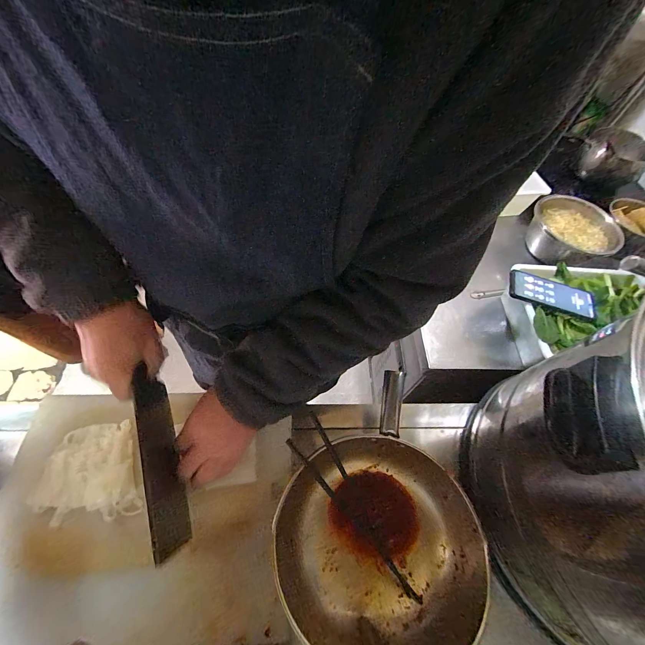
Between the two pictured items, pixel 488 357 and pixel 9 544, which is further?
pixel 488 357

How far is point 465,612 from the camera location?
32.0 cm

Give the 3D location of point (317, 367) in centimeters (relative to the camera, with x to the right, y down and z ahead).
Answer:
(-0.6, 5.5, 34.4)

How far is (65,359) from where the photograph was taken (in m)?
1.239

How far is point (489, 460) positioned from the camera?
368mm

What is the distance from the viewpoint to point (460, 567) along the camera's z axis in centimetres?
34.3

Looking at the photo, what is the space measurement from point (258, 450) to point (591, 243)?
0.914 metres

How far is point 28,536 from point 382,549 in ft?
1.443

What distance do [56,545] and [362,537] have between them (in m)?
0.379

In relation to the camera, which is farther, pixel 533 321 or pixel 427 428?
pixel 533 321

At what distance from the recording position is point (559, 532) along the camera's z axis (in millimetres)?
279

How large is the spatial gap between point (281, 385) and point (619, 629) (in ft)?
1.188

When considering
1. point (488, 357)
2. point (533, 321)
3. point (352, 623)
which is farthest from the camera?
point (488, 357)

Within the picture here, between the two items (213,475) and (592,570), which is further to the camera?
(213,475)

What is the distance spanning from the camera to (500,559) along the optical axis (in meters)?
0.357

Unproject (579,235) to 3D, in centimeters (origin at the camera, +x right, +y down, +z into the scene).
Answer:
(65.5, -22.0, 73.0)

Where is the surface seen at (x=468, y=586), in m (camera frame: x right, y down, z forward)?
(0.168, 0.304, 0.330)

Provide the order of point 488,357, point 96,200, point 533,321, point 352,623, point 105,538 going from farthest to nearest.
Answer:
1. point 488,357
2. point 533,321
3. point 105,538
4. point 352,623
5. point 96,200

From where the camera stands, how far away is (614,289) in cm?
62.9

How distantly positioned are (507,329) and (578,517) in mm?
476

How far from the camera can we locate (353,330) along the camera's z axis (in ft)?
1.053

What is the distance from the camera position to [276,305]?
33.2cm

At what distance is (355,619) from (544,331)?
21.90 inches
